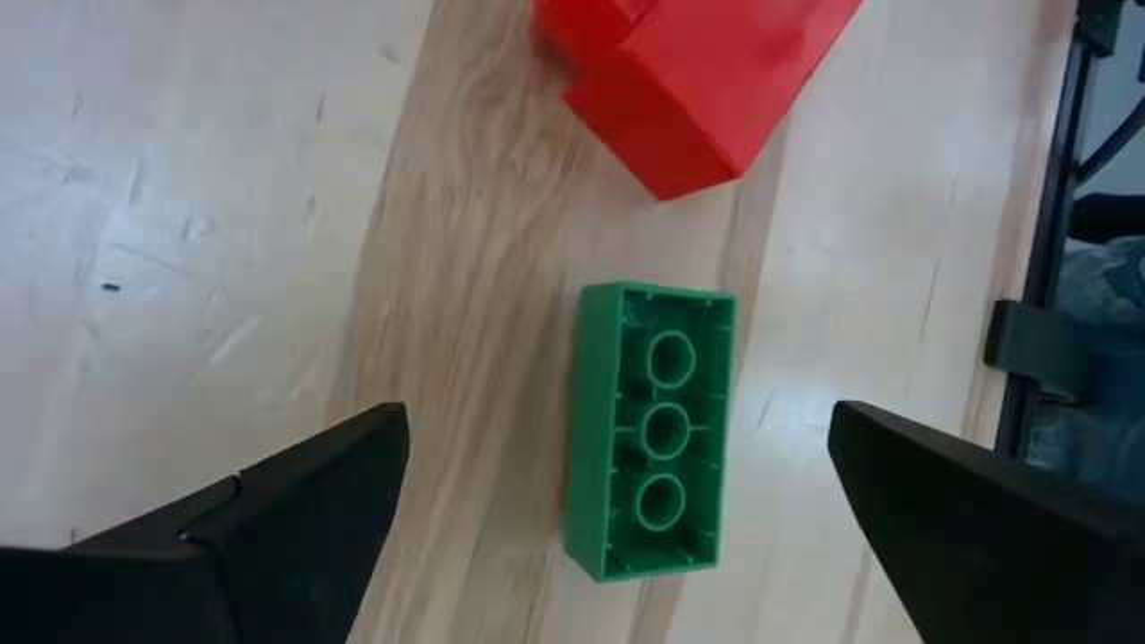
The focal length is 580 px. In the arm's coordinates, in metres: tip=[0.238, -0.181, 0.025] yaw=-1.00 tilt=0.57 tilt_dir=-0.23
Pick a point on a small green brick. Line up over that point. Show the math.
Small green brick: pixel (652, 432)
Where the gripper would land: (587, 418)
Offset right in the image ≈ 0.016 m
Offset up in the image ≈ -0.004 m
Image right, in the arm's axes = (cos(yaw), sin(yaw)) = (cos(-1.00), sin(-1.00)) = (0.540, -0.841)
Image up, in the arm's axes = (-sin(yaw), cos(yaw)) = (0.841, 0.540)
Move = offset right × image right + offset up × image up = 0.016 × (0.540, -0.841) + (-0.004) × (0.841, 0.540) = (0.005, -0.016) m
New position = tip + move = (0.238, -0.181) + (0.005, -0.016) = (0.243, -0.197) m
Distance to move = √(0.005² + (-0.016)²) = 0.017 m
Lined up before moving (within 0.02 m)? 0.017 < 0.02, so yes
